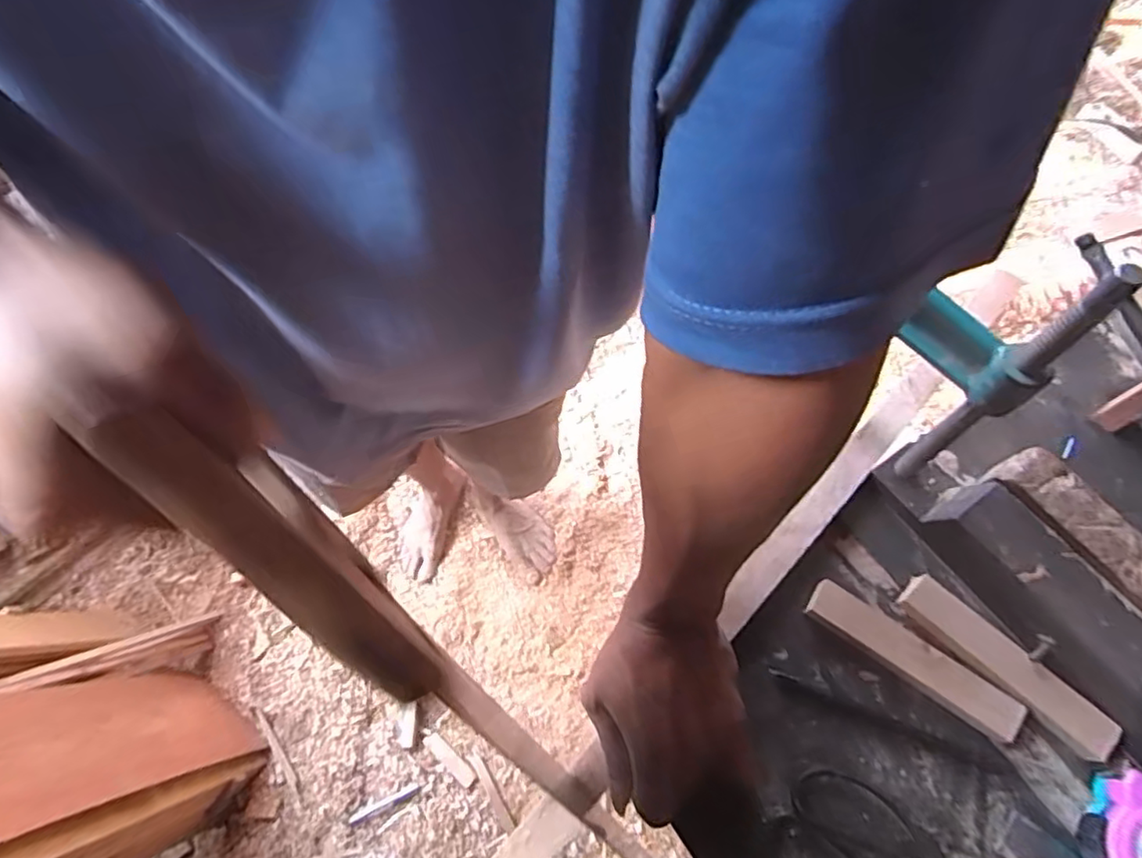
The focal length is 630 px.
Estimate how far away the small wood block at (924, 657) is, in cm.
40.0
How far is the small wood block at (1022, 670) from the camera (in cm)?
39.4
